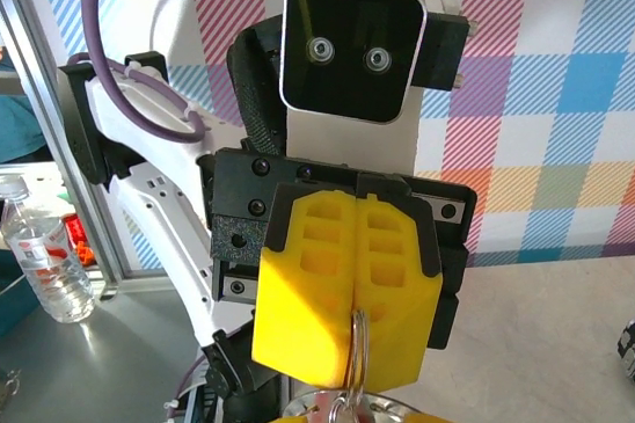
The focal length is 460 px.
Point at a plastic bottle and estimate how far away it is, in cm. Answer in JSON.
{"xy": [35, 233], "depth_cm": 60.9}
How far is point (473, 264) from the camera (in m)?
0.881
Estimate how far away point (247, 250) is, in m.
0.175
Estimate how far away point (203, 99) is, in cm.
63.9
